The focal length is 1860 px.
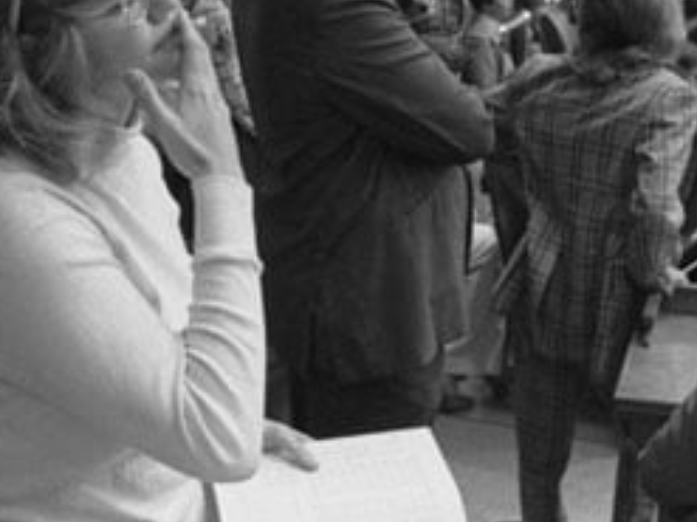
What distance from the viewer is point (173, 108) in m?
1.37

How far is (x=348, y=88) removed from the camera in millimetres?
2227

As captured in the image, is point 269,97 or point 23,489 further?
point 269,97

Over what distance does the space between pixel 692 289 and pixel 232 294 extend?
155 cm

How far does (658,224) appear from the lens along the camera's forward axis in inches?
115

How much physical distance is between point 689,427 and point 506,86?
1.41 m

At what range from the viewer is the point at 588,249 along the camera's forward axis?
10.0 feet

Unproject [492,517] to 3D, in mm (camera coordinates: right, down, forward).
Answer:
(291, 518, 3761)

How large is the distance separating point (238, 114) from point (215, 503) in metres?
2.27

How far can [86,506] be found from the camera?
1.34 meters

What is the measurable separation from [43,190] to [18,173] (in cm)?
2

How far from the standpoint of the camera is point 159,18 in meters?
1.38

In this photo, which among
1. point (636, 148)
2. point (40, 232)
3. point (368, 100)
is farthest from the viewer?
point (636, 148)

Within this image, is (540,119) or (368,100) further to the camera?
(540,119)

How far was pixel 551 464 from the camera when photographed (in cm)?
321

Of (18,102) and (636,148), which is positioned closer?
(18,102)

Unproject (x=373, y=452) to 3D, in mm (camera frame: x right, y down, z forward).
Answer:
(22, 162, 1574)

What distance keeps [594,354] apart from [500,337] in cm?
145

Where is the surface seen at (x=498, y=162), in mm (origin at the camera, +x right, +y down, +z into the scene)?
(285, -188, 3536)

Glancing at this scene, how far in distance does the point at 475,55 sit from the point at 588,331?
6.42 feet

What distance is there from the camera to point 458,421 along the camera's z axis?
4.42 m

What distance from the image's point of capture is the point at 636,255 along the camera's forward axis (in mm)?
2946

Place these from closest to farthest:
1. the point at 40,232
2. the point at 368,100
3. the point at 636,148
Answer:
1. the point at 40,232
2. the point at 368,100
3. the point at 636,148
